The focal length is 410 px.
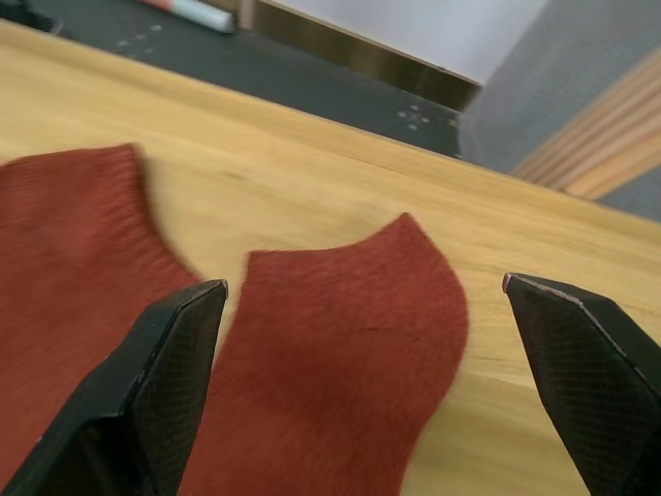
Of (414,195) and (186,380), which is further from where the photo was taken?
(414,195)

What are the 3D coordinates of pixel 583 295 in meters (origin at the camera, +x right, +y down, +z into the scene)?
(0.049, 0.009, 0.077)

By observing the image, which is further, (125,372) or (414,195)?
(414,195)

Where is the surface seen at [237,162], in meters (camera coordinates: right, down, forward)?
(-0.042, -0.037, 0.179)

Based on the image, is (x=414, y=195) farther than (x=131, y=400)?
Yes

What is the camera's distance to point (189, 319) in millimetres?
79

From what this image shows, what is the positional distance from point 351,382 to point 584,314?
8.7cm

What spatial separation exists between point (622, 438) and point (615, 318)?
1.9 centimetres

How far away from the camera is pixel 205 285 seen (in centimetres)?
9.3

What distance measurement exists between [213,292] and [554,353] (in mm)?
75

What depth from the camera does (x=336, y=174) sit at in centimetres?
18.7

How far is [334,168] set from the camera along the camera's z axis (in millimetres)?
188

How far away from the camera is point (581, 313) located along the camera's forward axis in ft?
0.24

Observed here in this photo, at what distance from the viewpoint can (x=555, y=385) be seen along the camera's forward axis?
0.08 m

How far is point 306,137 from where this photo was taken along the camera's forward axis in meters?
0.19

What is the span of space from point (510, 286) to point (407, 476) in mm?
83

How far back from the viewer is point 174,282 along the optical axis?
14.4cm

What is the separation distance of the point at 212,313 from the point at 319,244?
82 millimetres

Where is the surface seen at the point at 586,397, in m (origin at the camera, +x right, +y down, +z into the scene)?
(0.046, 0.027, 0.072)

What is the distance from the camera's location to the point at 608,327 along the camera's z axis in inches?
2.69
